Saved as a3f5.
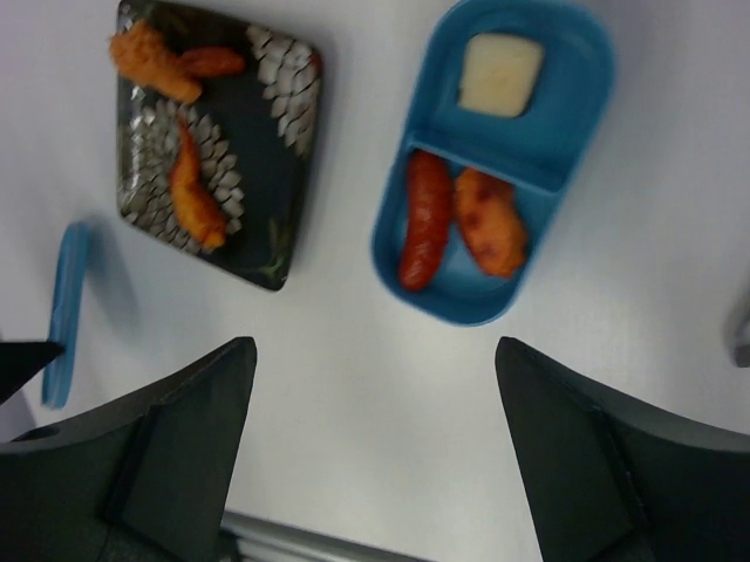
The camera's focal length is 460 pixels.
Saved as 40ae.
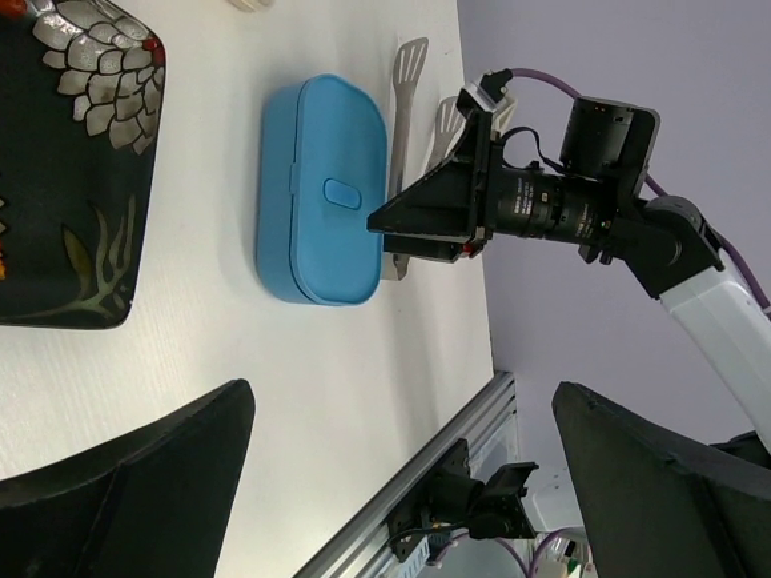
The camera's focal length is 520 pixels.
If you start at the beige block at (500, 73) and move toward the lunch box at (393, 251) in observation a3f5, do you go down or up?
Down
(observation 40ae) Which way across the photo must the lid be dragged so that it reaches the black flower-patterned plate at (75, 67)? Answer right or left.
Left
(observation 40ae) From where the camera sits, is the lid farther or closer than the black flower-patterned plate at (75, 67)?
Farther
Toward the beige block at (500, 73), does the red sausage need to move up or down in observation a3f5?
Up
